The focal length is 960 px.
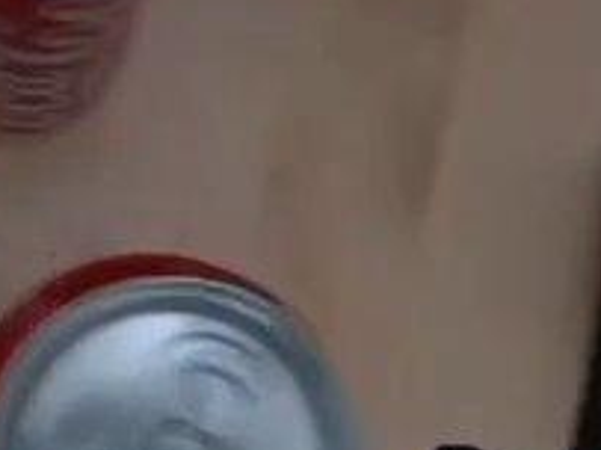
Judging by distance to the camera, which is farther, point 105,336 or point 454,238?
point 454,238

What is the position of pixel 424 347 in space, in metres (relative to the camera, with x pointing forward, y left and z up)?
(0.280, -0.034, -0.035)

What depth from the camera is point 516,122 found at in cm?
29.9

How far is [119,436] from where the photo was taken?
5.20 inches

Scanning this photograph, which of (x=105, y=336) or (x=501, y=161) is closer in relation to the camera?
(x=105, y=336)

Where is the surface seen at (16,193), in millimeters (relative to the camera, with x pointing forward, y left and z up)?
(250, 76, 9)

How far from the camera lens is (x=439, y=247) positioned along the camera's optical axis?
28.6cm

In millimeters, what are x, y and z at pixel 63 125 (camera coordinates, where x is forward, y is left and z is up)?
(251, 63, 26)

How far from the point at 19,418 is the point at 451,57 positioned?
0.200 meters

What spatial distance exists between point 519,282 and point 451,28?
0.076m

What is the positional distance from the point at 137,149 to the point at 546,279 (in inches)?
4.88

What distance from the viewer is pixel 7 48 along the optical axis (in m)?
0.178

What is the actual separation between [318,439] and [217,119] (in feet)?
0.470

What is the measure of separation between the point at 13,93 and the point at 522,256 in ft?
0.514

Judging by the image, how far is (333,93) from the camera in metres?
0.283

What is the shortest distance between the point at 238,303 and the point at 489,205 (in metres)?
0.162

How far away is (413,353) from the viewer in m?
0.278

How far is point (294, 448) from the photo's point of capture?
14.2 cm

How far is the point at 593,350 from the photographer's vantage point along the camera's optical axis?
0.969ft

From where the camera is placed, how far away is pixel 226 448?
0.137m
